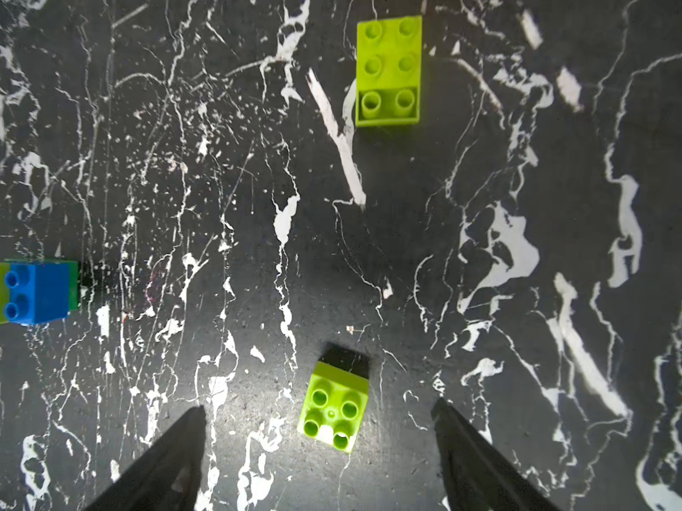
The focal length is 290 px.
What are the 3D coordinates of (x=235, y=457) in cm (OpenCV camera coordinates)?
(-6.8, 12.0, 17.7)

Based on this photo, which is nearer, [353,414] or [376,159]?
[353,414]

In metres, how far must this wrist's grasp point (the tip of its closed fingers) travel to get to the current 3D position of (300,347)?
0.080

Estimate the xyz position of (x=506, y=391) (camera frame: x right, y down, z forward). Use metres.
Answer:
(0.089, 0.069, 0.162)

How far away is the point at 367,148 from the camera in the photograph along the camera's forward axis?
0.549 feet

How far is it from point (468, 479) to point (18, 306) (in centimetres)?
22.2

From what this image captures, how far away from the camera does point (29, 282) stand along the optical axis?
148 mm

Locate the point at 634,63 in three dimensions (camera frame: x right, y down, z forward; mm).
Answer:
(146, -89, 155)

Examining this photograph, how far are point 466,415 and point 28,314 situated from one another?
250 millimetres

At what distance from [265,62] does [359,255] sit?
0.404 ft

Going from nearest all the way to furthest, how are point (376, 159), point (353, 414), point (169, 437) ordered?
1. point (169, 437)
2. point (353, 414)
3. point (376, 159)

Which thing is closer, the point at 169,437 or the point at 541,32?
the point at 169,437

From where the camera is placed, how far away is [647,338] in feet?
0.511

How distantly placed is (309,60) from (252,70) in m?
0.035

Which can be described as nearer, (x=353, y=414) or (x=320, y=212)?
(x=353, y=414)

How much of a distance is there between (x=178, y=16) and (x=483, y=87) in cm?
19.0

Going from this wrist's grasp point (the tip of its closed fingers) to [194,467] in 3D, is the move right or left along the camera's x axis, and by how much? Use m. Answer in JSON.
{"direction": "left", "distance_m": 0.035}

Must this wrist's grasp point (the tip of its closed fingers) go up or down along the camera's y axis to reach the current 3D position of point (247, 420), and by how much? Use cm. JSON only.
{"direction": "down", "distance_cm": 4.5}

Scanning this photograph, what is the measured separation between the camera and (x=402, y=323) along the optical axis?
0.548 feet

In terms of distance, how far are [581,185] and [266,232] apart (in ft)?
0.565

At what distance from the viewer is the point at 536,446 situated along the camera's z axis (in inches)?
6.33

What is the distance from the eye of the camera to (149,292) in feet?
0.597

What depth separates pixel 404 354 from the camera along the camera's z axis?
167 millimetres

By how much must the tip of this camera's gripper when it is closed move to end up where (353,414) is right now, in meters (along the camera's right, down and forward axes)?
(0.012, 0.024, 0.052)

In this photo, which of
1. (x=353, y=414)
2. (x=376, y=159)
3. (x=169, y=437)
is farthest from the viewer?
(x=376, y=159)

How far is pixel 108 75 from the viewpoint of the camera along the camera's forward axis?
18.3 centimetres

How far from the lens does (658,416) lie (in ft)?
0.511
